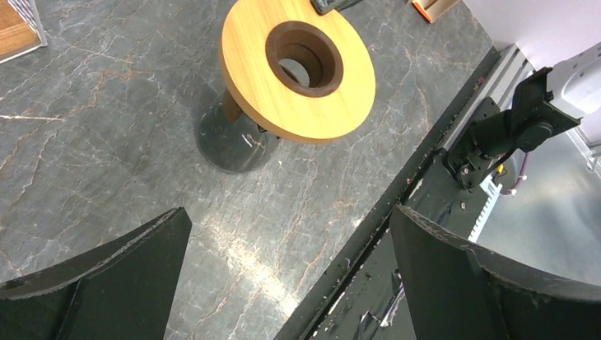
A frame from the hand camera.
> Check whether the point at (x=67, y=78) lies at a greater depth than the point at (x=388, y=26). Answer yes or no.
No
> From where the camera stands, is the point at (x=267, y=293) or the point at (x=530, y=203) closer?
Looks like the point at (x=267, y=293).
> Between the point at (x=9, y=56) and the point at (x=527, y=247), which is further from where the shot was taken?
The farther one is the point at (x=527, y=247).
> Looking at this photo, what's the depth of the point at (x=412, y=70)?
I'd estimate 57.5 cm.
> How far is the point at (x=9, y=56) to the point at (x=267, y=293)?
Just about 32.7 cm.
